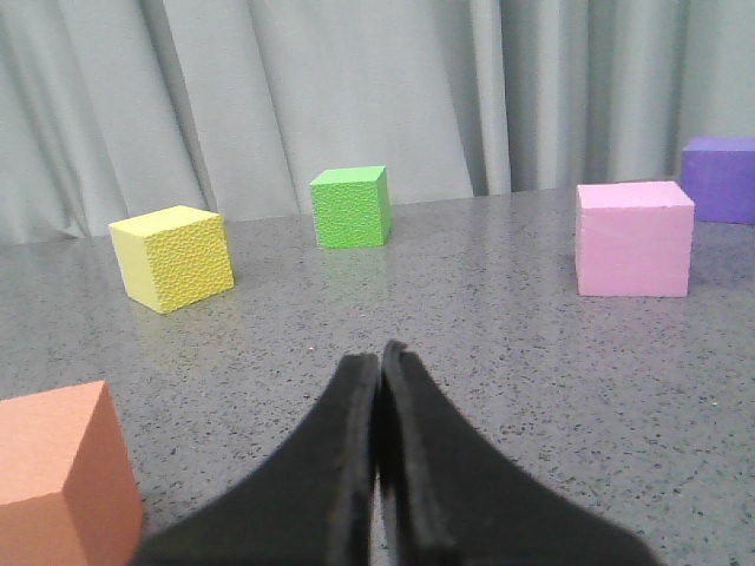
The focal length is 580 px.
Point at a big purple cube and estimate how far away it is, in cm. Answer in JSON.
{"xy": [716, 164], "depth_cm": 46.9}
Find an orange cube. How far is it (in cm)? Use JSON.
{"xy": [72, 509], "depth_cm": 16.3}
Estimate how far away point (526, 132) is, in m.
0.654
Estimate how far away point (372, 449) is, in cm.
9.8
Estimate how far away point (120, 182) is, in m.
0.629
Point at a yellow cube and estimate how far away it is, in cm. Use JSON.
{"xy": [171, 250], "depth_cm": 41.3}
